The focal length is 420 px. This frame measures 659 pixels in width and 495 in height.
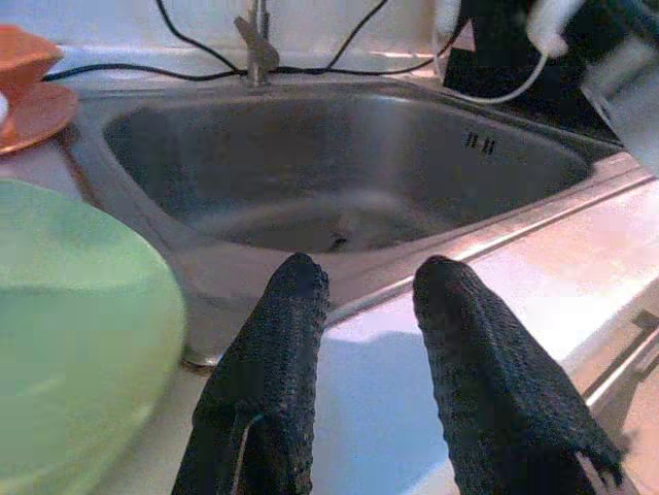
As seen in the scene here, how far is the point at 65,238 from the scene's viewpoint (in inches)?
7.59

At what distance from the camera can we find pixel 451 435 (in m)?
0.076

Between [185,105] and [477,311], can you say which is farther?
[185,105]

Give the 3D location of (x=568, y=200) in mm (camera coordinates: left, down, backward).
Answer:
(-180, -38, -317)

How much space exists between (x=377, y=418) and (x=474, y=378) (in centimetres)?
8.4

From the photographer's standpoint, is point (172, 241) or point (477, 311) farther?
point (172, 241)

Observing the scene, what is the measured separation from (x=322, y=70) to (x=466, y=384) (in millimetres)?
667

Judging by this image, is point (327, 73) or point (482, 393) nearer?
point (482, 393)

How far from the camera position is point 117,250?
0.188m

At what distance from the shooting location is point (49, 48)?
333 millimetres

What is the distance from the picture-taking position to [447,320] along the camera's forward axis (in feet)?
0.266

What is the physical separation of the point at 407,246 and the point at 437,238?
0.073 ft

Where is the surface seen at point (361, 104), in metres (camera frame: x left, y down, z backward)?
(-0.042, -0.215, -0.617)

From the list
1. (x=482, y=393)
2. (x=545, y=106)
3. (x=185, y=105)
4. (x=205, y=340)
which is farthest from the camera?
(x=545, y=106)

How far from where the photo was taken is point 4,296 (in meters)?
0.161

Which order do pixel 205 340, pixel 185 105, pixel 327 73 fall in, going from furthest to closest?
pixel 327 73 > pixel 185 105 > pixel 205 340

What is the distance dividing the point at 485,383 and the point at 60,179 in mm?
301

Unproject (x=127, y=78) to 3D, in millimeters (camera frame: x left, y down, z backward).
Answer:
(247, -204, -493)

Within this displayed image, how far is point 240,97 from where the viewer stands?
0.515 m

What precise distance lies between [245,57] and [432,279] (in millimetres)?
563

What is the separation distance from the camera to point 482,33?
24.06 inches

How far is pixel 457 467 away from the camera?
0.074 m

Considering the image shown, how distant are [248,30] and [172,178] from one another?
7.70 inches
